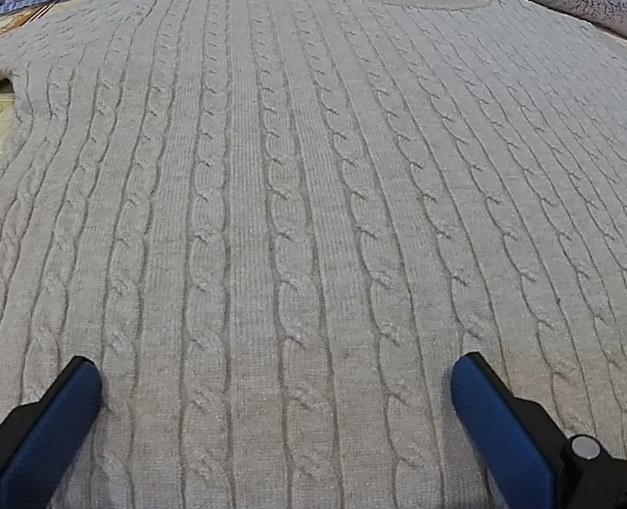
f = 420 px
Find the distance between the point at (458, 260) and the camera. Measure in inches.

The point at (458, 260) sits about 5.3in away.

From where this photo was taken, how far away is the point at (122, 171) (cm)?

Approximately 15.0cm.

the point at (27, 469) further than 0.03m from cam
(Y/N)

Y

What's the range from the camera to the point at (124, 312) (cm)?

It's roughly 11.6cm from the lens.

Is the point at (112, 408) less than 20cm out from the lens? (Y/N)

Y

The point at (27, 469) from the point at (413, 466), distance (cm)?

approx 9.0cm

